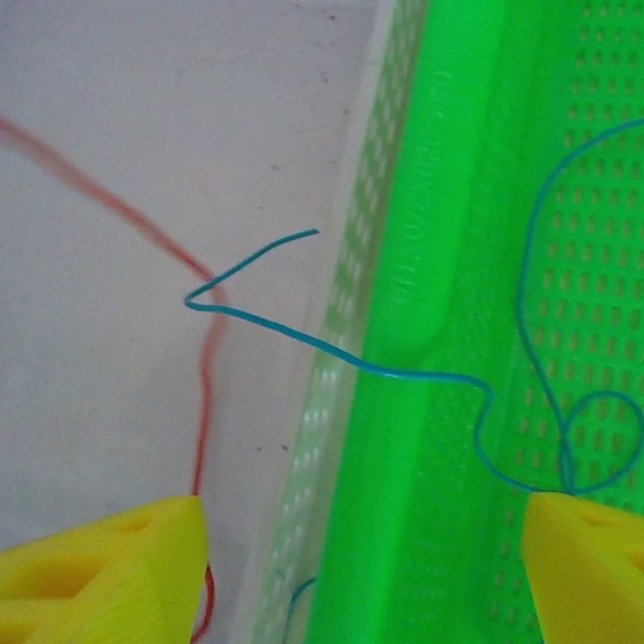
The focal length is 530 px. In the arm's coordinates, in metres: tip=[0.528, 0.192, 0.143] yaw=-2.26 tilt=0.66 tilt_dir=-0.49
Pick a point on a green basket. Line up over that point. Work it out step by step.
Green basket: pixel (415, 269)
Where the gripper would land: (381, 500)
Gap right in the picture ≈ 0.010 m
Gap up in the picture ≈ 0.054 m
Picture right, in the arm's axes = (cos(yaw), sin(yaw)) = (cos(-2.26), sin(-2.26)) = (-0.636, -0.772)
Picture up, in the arm's axes = (-sin(yaw), cos(yaw)) = (0.772, -0.636)
Move = gap right × picture right + gap up × picture up = 0.010 × (-0.636, -0.772) + 0.054 × (0.772, -0.636) = (0.035, -0.042) m
New position = tip + move = (0.528, 0.192) + (0.035, -0.042) = (0.563, 0.150) m
Length of the move = √(0.035² + (-0.042)²) = 0.055 m
Lined up already (within 0.02 m)? 0.055 ≥ 0.02, so no
